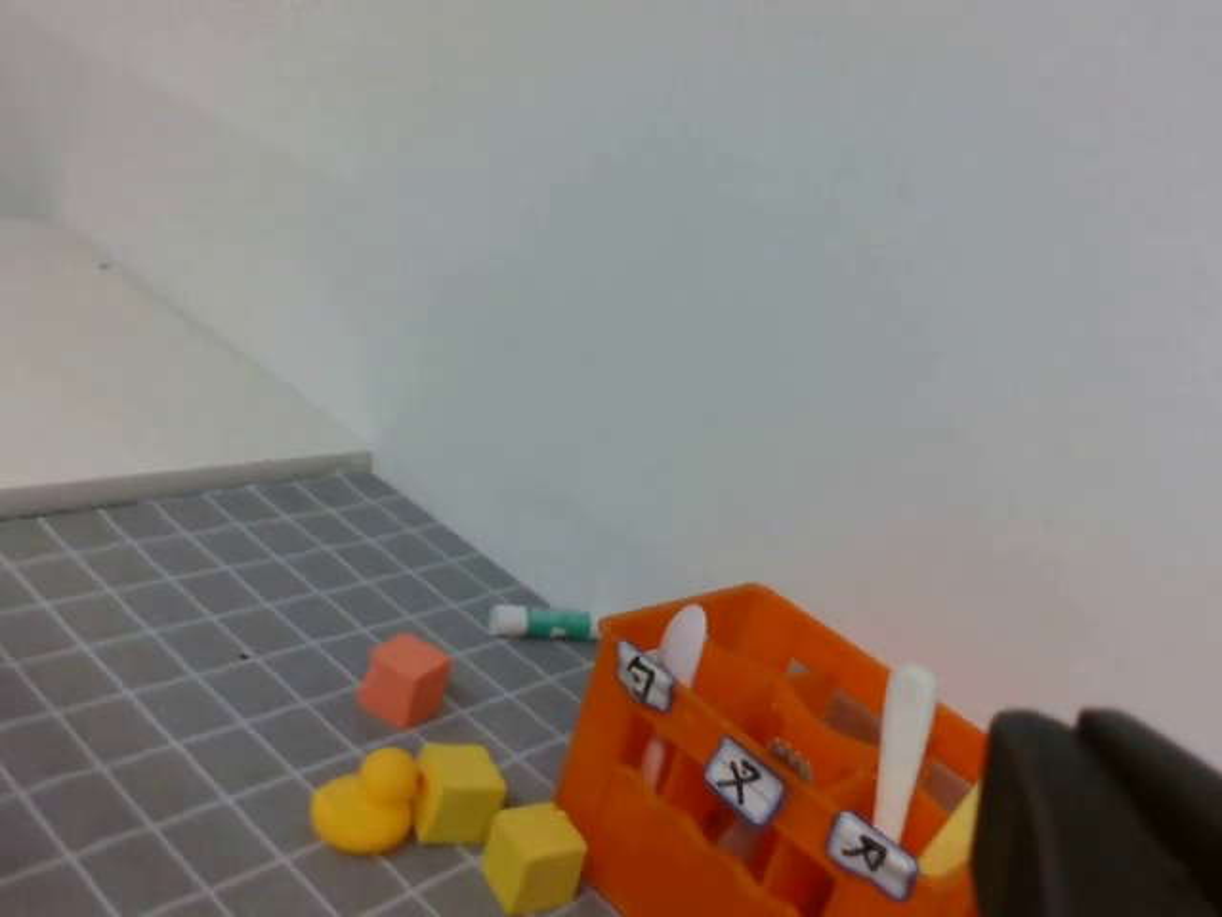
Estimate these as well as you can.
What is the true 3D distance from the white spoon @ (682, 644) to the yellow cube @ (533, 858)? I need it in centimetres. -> 12.2
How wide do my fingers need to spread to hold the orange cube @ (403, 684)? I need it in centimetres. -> 4.6
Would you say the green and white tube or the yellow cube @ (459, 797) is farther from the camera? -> green and white tube
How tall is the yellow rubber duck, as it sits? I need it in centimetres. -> 4.2
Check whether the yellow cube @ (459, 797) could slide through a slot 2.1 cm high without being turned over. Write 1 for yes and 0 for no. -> 0
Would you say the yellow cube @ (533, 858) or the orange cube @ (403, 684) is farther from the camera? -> orange cube
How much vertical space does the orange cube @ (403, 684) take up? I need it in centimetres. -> 3.7
